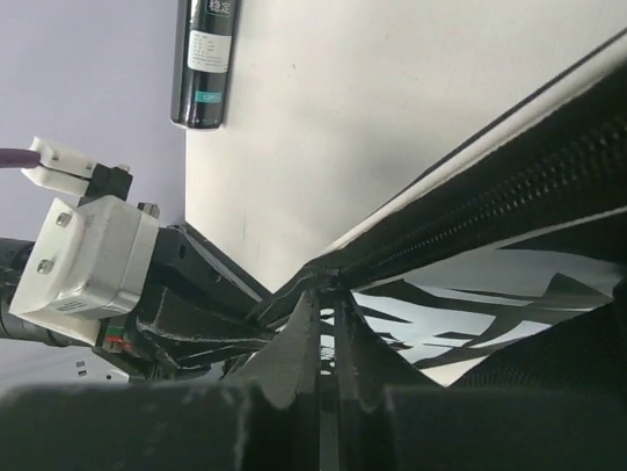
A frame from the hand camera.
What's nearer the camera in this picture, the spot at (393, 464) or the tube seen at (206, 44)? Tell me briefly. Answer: That would be the spot at (393, 464).
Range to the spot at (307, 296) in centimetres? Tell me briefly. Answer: 13.5 cm.
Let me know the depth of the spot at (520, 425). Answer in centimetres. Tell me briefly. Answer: 3.1 cm.
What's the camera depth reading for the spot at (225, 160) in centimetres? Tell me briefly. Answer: Somewhere near 63.9 cm.
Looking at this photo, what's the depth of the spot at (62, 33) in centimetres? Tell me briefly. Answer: Somewhere near 66.2 cm.
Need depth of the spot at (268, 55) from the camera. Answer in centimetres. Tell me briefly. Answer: Roughly 51.8 cm.
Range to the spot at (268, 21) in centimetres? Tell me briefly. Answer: That's 50.9 cm.
